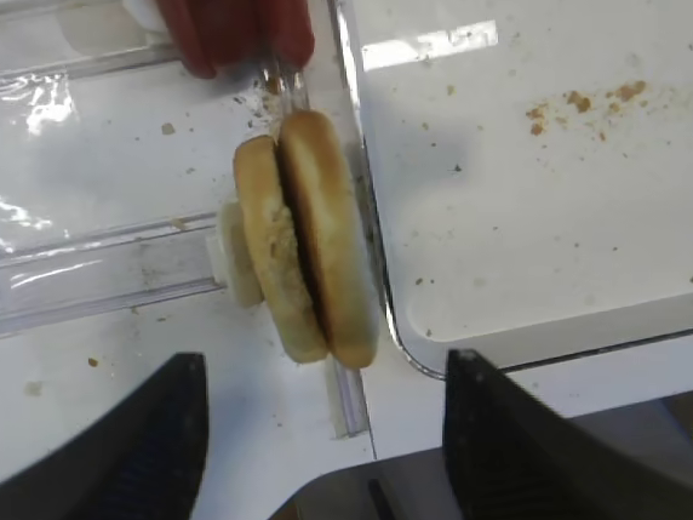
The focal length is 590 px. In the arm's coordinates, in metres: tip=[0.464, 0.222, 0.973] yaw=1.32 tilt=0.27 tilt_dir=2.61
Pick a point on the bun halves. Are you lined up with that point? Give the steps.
Bun halves: pixel (305, 236)
Going straight down, the gripper lands at: (306, 321)
Gap right in the image ≈ -0.001 m
Gap up in the image ≈ 0.028 m
Image right, in the arm's axes = (cos(yaw), sin(yaw)) = (cos(1.32), sin(1.32)) = (0.248, 0.969)
Image up, in the arm's axes = (-sin(yaw), cos(yaw)) = (-0.969, 0.248)
Move = gap right × image right + gap up × image up = -0.001 × (0.248, 0.969) + 0.028 × (-0.969, 0.248) = (-0.027, 0.006) m
Goal = tip + move = (0.464, 0.222) + (-0.027, 0.006) = (0.437, 0.228) m
Distance to move = √((-0.027)² + 0.006²) = 0.028 m
Lined up (within 0.02 m)? 0.028 ≥ 0.02, so no
